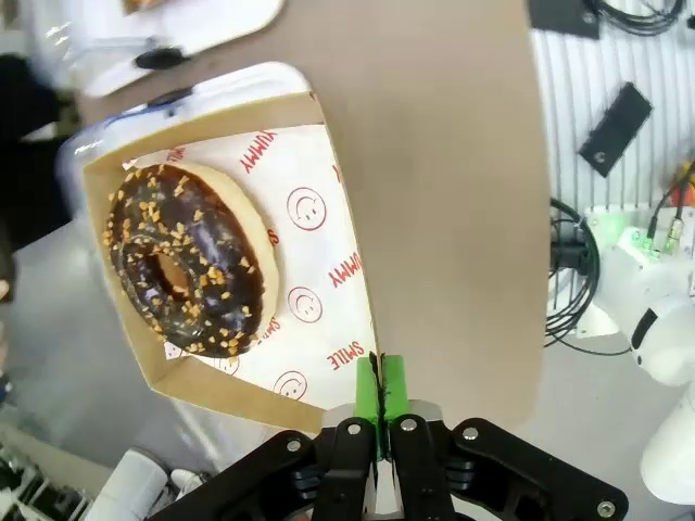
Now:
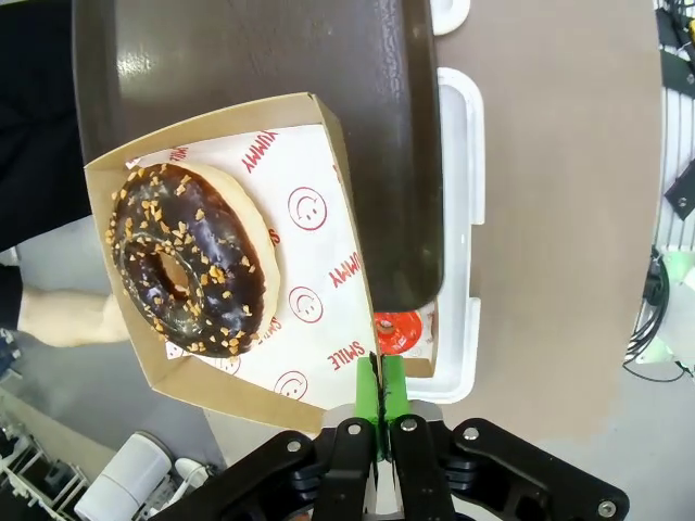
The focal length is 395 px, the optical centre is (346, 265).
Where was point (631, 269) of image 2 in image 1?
[527, 241]
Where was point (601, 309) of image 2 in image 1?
[499, 288]
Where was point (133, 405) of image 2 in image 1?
[123, 422]
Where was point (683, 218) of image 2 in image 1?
[605, 175]
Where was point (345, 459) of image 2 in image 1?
on the gripper
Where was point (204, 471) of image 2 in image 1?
[198, 479]
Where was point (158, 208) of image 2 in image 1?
moved
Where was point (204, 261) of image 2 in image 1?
moved
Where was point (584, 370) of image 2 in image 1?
[497, 354]
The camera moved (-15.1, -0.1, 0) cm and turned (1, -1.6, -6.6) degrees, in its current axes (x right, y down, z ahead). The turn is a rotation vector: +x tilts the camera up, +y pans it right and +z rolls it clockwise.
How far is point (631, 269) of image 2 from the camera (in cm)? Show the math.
In image 1: (527, 241)
Lens distortion: too large to triangulate
Depth: about 43.3 cm
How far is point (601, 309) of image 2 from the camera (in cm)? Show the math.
In image 1: (499, 288)
Lens distortion: too large to triangulate
Depth: about 46.6 cm
